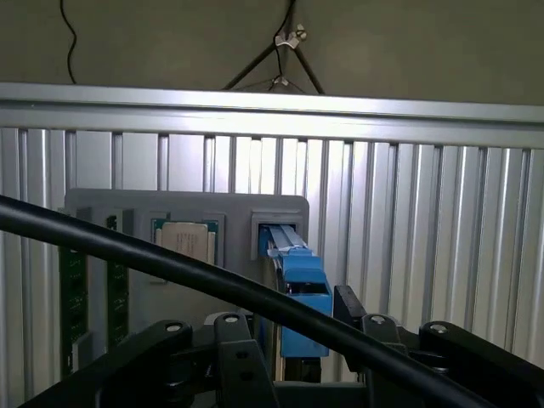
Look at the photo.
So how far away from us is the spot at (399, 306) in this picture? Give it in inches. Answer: 11.8 inches.
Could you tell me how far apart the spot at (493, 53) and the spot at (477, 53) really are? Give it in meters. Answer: I'd say 0.057 meters.
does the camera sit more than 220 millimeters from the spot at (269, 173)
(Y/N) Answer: Y
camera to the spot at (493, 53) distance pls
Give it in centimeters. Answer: Its depth is about 114.0 centimeters.
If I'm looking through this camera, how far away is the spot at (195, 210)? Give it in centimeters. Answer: Around 27.7 centimeters.
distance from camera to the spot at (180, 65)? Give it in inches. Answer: It's about 42.6 inches away.
